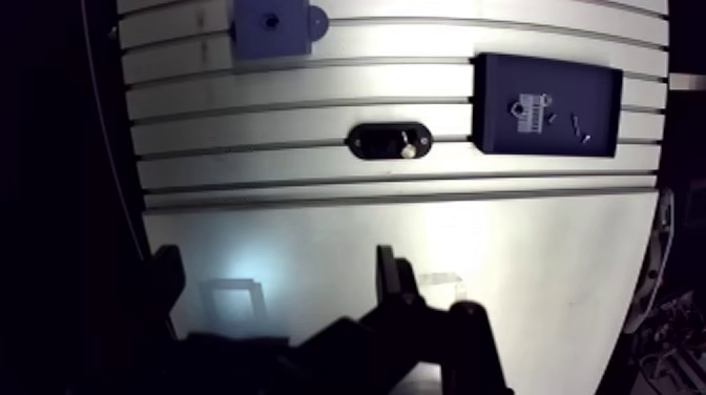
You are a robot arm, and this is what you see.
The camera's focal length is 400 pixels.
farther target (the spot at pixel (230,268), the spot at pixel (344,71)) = spot at pixel (230,268)
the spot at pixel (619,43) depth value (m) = 0.440
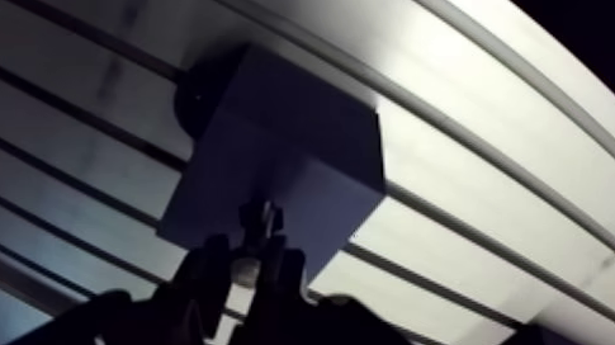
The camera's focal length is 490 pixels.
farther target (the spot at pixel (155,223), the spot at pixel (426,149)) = spot at pixel (155,223)
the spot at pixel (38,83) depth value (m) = 0.249
